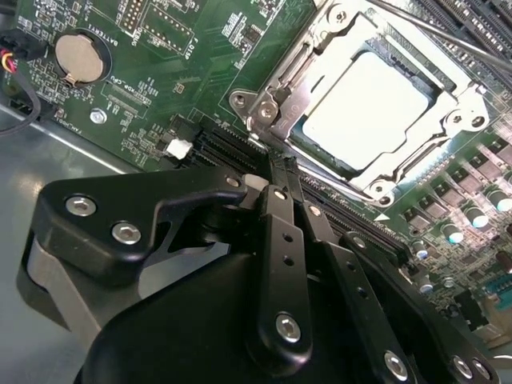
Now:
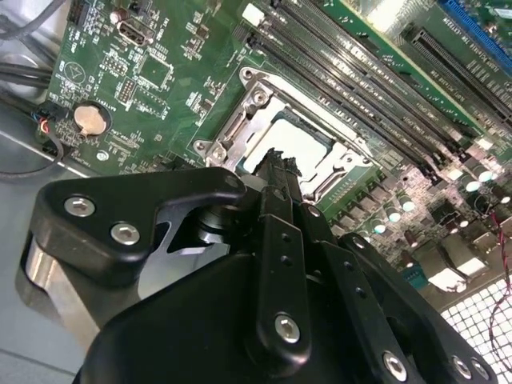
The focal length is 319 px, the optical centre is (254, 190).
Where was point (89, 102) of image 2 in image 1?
[77, 30]
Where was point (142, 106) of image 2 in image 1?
[156, 38]
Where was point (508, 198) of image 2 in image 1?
out of view
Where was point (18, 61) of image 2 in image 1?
out of view
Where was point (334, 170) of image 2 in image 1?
[431, 135]
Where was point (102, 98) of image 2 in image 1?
[96, 24]
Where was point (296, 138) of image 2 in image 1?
[386, 84]
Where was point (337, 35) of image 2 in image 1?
out of view
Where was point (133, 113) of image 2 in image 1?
[143, 49]
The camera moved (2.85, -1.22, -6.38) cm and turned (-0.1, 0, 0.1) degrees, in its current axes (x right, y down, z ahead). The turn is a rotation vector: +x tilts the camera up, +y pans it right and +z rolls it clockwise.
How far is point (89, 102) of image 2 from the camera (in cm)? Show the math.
Same point in image 1: (77, 30)
Lens distortion: small
Without the rotation = (77, 30) rotated by (0.1, 0, -0.1) degrees = (77, 30)
Parallax in y = 30 - 102 = -72 px
Pixels from centre = 30 - 190 = -160 px
Depth = (focal length * move down - pixels from centre * move ahead) / parallax = (319 * (-1.22) - (-160) * (-6.38)) / (-72) = (-389.18 - 1020.8) / (-72) = -1409.98 / (-72) = 19.6 cm
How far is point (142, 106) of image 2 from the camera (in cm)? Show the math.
Same point in image 1: (156, 38)
Lens distortion: small
Without the rotation = (156, 38) rotated by (0.1, 0, -0.1) degrees = (156, 37)
Parallax in y = 37 - 106 = -69 px
Pixels from centre = 37 - 190 = -153 px
Depth = (focal length * move down - pixels from centre * move ahead) / parallax = (319 * (-1.22) - (-153) * (-6.38)) / (-69) = (-389.18 - 976.14) / (-69) = -1365.32 / (-69) = 19.8 cm
